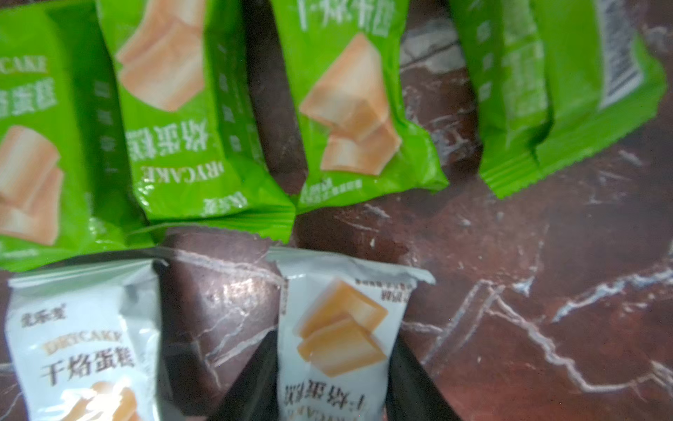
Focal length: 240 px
How far would my fingertips travel in a straight line to get to the white packet at pixel [344, 297]? (in inches)
Around 1.3 inches
